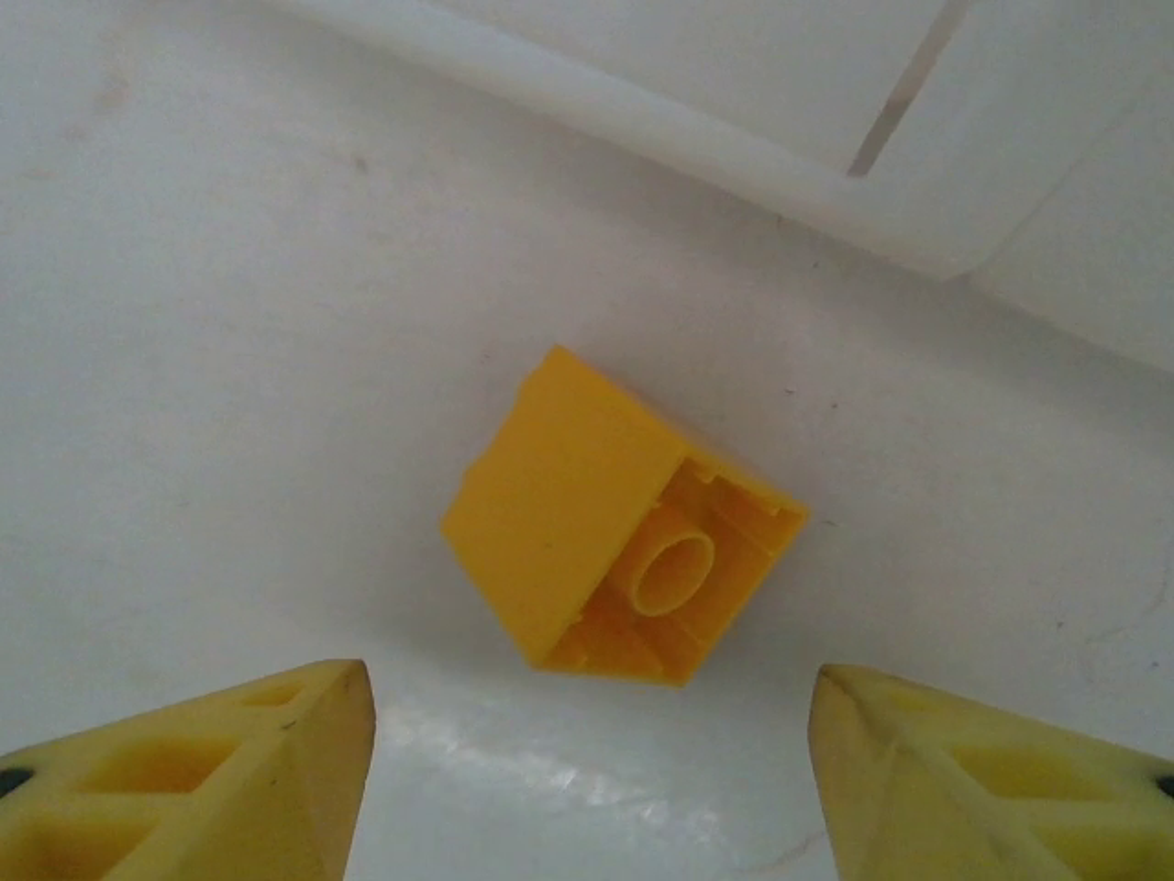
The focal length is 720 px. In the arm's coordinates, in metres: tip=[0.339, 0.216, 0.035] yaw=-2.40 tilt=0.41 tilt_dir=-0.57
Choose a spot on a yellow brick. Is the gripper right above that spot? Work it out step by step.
Yellow brick: pixel (615, 524)
Spot straight below the gripper: (593, 698)
Offset right in the image ≈ 0.003 m
Offset up in the image ≈ 0.026 m
Image right, in the arm's axes = (cos(yaw), sin(yaw)) = (cos(-2.40), sin(-2.40)) = (-0.737, -0.675)
Image up, in the arm's axes = (-sin(yaw), cos(yaw)) = (0.675, -0.737)
Move = offset right × image right + offset up × image up = 0.003 × (-0.737, -0.675) + 0.026 × (0.675, -0.737) = (0.015, -0.021) m
Target = tip + move = (0.339, 0.216) + (0.015, -0.021) = (0.354, 0.195) m
Distance to move = √(0.015² + (-0.021)²) = 0.026 m
Lined up (within 0.02 m)? 0.026 ≥ 0.02, so no
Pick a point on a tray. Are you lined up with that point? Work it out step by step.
Tray: pixel (734, 147)
Spot straight below the gripper: (593, 698)
Offset right in the image ≈ 0.016 m
Offset up in the image ≈ 0.064 m
Image right, in the arm's axes = (cos(yaw), sin(yaw)) = (cos(-2.40), sin(-2.40)) = (-0.737, -0.675)
Image up, in the arm's axes = (-sin(yaw), cos(yaw)) = (0.675, -0.737)
Move = offset right × image right + offset up × image up = 0.016 × (-0.737, -0.675) + 0.064 × (0.675, -0.737) = (0.031, -0.058) m
Target = tip + move = (0.339, 0.216) + (0.031, -0.058) = (0.370, 0.158) m
Distance to move = √(0.031² + (-0.058)²) = 0.066 m
Lined up (within 0.02 m)? 0.066 ≥ 0.02, so no
